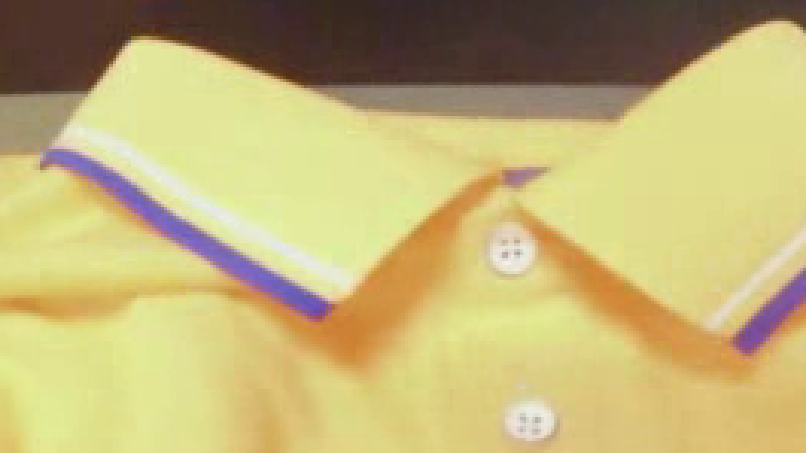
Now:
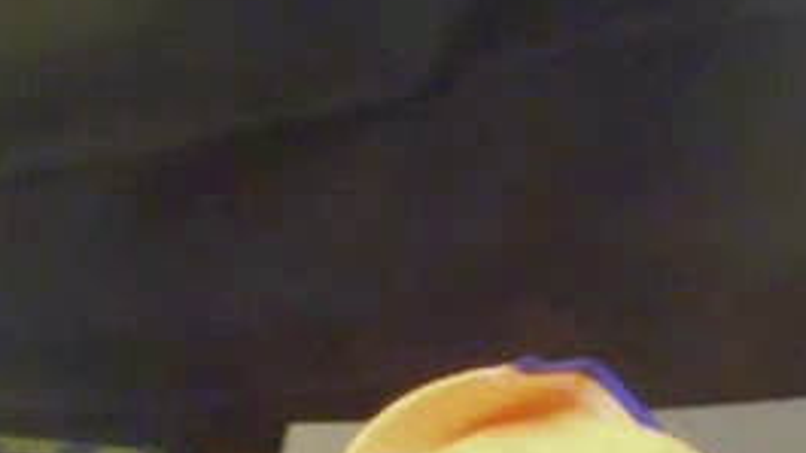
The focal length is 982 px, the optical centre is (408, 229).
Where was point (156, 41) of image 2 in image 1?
out of view
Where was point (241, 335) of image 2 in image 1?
out of view
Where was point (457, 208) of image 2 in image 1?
out of view
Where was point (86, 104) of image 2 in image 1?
out of view
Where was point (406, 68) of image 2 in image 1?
out of view
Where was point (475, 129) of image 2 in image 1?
out of view
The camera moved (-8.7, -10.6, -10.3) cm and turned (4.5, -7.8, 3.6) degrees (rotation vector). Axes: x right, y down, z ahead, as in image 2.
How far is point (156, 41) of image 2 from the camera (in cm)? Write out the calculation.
Same point in image 1: out of view, so can't triangulate
Estimated depth ≈ 60.7 cm
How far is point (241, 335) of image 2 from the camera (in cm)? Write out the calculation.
Same point in image 1: out of view, so can't triangulate
Estimated depth ≈ 80.6 cm
